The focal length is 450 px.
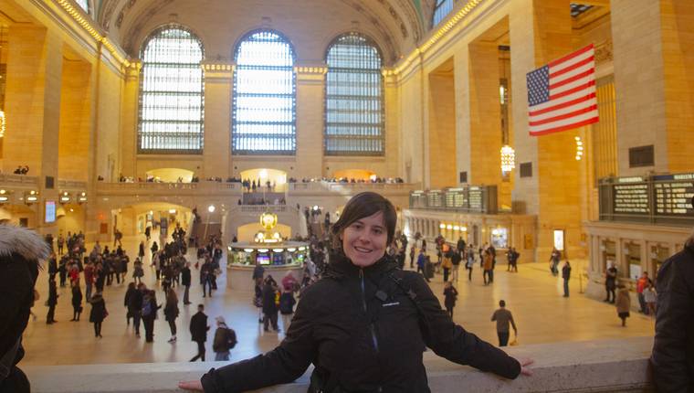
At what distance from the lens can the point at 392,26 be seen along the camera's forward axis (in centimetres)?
3831

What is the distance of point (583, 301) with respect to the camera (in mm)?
11898

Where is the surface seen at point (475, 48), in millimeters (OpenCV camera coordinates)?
(7227, -8307, 25562)

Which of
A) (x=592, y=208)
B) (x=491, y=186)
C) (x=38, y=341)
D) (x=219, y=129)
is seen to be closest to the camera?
(x=38, y=341)

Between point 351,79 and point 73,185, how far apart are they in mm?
23774

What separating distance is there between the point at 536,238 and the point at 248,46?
1187 inches

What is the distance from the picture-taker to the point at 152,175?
39938mm

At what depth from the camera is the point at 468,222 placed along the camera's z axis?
837 inches

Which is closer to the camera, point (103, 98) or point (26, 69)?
point (26, 69)

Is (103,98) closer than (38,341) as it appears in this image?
No

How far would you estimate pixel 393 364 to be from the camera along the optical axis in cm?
149

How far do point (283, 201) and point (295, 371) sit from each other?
31.4 meters

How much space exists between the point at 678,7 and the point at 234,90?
33016 mm

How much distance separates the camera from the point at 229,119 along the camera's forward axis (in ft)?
127

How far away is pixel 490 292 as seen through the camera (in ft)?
43.5

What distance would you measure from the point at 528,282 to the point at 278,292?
864 cm

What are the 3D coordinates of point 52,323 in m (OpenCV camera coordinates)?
(-6.40, 2.77, 9.86)

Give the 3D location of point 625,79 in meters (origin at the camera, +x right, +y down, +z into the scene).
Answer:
(8.93, -3.73, 14.52)

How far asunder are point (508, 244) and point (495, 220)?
113 cm

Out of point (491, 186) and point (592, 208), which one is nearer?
point (491, 186)

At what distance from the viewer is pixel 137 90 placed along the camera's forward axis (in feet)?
124

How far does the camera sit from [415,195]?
97.8 ft

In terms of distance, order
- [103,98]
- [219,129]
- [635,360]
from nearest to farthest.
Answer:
[635,360], [103,98], [219,129]
